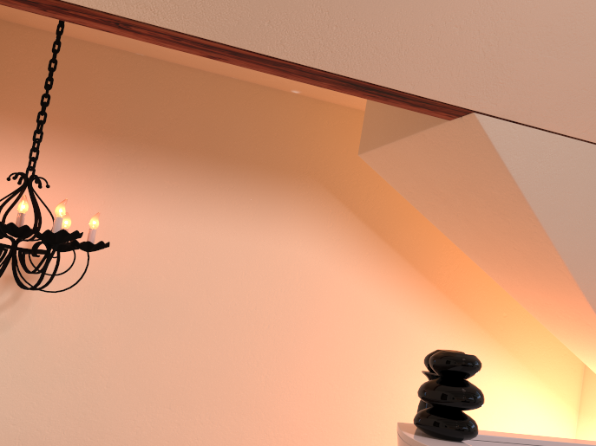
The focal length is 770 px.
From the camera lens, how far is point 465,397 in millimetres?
1721

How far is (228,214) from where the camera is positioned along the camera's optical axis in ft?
11.0

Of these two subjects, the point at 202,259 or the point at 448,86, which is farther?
the point at 202,259

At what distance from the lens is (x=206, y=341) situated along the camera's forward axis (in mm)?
3281

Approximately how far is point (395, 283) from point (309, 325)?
1.56ft

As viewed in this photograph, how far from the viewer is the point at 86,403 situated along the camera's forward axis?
10.2 feet

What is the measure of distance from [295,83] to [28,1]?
163 cm

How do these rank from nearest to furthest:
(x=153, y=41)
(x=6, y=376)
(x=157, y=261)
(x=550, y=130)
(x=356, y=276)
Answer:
1. (x=153, y=41)
2. (x=550, y=130)
3. (x=6, y=376)
4. (x=157, y=261)
5. (x=356, y=276)

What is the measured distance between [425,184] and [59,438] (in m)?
1.76

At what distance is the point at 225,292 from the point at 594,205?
1555mm

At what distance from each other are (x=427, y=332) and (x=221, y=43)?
6.83ft

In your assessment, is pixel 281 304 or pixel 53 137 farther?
pixel 281 304

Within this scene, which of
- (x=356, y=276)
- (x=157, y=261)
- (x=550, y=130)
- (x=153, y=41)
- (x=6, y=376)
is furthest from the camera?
(x=356, y=276)

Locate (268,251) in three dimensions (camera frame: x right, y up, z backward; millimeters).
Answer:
(-131, -128, -3411)

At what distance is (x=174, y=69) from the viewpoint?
132 inches

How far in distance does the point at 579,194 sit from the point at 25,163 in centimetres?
209

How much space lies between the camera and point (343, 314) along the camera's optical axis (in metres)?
3.51

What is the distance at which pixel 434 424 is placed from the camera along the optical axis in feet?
5.66

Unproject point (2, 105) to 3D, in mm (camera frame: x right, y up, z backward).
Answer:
(-1171, 465, -3087)

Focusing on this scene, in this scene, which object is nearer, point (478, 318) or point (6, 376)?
point (6, 376)

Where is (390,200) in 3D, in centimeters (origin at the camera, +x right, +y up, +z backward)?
(44, 11, -365)

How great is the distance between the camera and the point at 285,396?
3392 mm

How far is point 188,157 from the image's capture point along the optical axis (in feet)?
10.9
